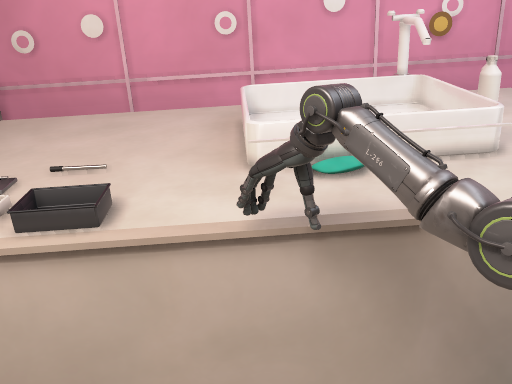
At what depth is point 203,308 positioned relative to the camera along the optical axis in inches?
41.03

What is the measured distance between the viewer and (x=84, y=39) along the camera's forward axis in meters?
2.175

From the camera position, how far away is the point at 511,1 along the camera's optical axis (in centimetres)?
221.7

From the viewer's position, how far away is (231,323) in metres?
1.061

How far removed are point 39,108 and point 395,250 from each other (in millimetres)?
1909

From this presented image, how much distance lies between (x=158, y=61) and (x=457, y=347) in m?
1.744

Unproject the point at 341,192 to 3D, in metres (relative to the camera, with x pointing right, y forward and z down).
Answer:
(0.202, 1.127, 0.001)

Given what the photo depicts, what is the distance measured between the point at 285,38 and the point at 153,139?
36.15 inches

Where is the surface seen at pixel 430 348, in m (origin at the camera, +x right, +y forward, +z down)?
(0.409, 1.119, 0.367)

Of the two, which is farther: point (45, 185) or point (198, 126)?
point (198, 126)

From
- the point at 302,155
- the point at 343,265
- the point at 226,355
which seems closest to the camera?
the point at 302,155

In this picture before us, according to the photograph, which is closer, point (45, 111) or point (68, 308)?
point (68, 308)

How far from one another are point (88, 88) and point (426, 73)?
1.625 meters

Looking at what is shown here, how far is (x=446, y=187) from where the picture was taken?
60.9 centimetres

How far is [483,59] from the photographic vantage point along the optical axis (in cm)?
230.1

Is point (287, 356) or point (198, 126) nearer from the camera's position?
point (287, 356)

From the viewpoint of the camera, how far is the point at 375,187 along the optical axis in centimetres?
114.4

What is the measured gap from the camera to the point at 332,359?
1115mm

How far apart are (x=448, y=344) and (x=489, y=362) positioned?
0.124m

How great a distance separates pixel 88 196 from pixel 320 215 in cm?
54.5

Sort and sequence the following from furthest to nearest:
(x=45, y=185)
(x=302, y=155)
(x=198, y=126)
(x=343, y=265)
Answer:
(x=198, y=126) → (x=45, y=185) → (x=343, y=265) → (x=302, y=155)

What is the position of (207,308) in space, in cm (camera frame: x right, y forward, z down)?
(-10.6, 104.3, 25.5)

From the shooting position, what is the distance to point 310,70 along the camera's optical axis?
227.5cm
